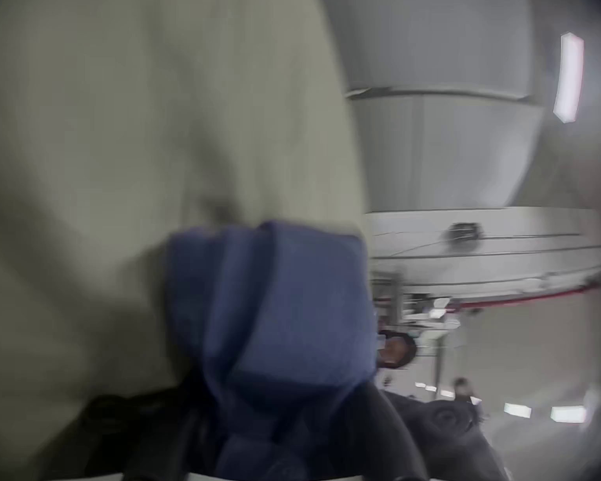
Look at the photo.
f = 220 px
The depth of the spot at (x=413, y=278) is 257 cm.
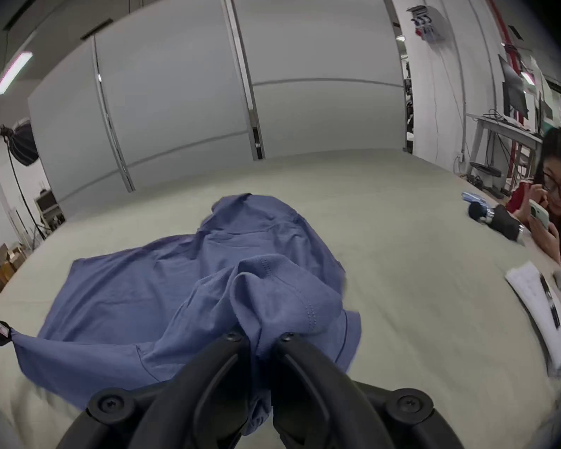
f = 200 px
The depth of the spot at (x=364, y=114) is 127 cm.
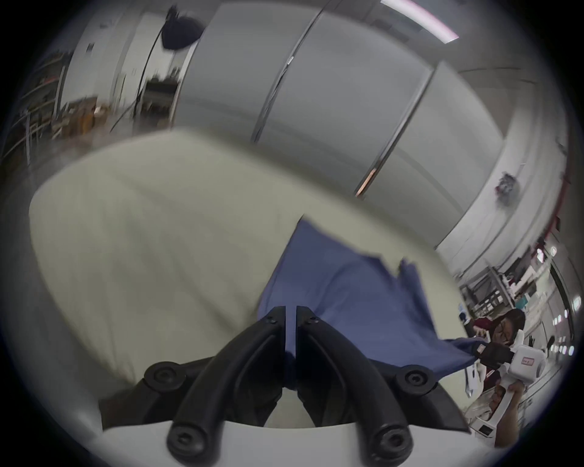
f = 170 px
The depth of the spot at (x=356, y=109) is 105 cm.
